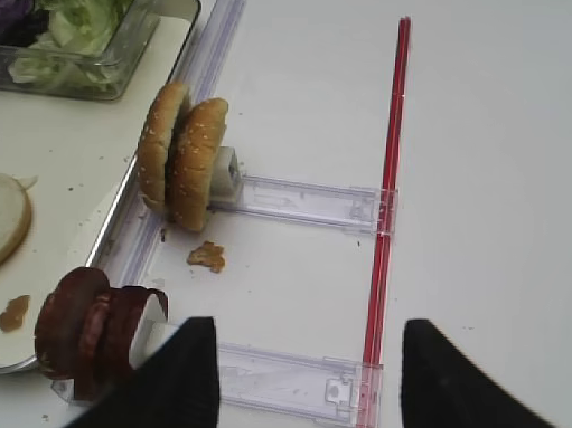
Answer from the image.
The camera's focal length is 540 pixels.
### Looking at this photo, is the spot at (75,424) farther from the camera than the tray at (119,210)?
No

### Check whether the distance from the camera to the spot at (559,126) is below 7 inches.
No

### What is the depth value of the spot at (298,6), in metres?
0.539 metres

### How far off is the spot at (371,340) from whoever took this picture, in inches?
13.5 inches

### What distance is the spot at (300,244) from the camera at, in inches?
15.2 inches

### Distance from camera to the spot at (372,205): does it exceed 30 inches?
No

